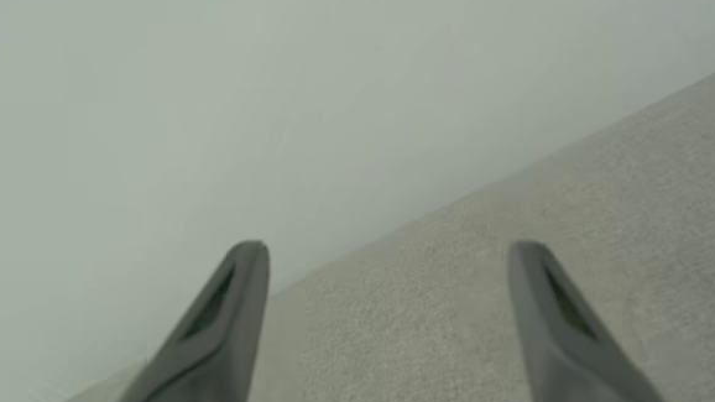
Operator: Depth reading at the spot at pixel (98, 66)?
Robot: ~67.3 centimeters
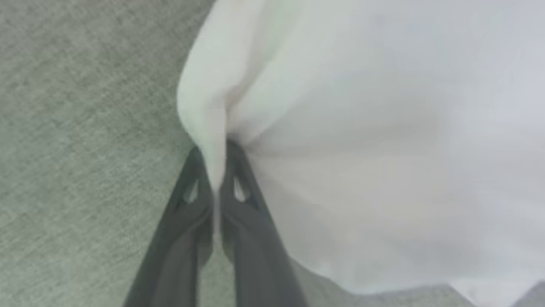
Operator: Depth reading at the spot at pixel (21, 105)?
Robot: ~8.7 centimeters
